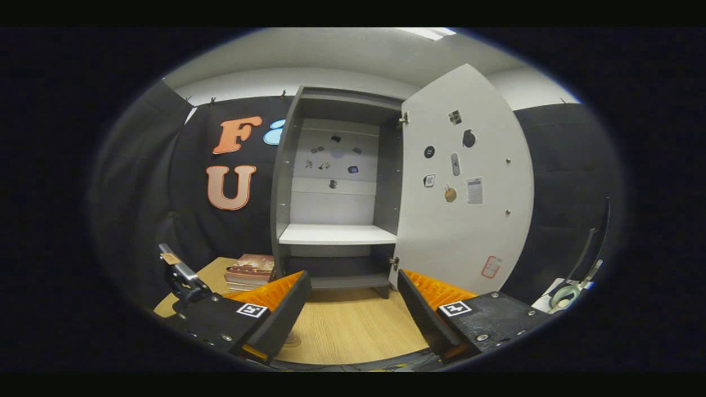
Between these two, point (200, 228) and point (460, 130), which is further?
point (200, 228)

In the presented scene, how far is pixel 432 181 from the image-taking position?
1.347ft

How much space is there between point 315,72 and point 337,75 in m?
0.22

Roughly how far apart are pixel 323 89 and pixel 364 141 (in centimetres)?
39.1

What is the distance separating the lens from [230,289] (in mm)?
491

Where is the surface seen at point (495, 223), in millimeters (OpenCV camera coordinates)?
(232, 43, 222)

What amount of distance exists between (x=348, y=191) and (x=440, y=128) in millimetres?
554

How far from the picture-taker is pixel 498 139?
211 millimetres

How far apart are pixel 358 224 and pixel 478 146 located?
68.8 centimetres

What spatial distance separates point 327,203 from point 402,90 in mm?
1747

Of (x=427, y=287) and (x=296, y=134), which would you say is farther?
(x=296, y=134)

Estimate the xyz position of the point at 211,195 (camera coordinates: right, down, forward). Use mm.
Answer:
(-857, -32, 835)

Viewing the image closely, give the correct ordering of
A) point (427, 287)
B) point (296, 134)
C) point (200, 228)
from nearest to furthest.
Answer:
1. point (427, 287)
2. point (296, 134)
3. point (200, 228)

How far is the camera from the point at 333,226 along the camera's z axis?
0.79 metres

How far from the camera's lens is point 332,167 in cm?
82.5

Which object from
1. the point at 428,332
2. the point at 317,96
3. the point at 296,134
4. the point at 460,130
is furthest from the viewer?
the point at 296,134

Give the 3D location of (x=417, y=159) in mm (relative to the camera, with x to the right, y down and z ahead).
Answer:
(186, -129, 481)

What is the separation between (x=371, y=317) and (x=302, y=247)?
51.1 centimetres

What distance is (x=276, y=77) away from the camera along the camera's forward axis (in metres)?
1.16

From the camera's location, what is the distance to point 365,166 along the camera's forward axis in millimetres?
864

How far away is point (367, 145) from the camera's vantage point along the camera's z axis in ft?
2.83

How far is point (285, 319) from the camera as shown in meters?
0.08

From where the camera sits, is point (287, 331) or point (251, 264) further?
point (251, 264)
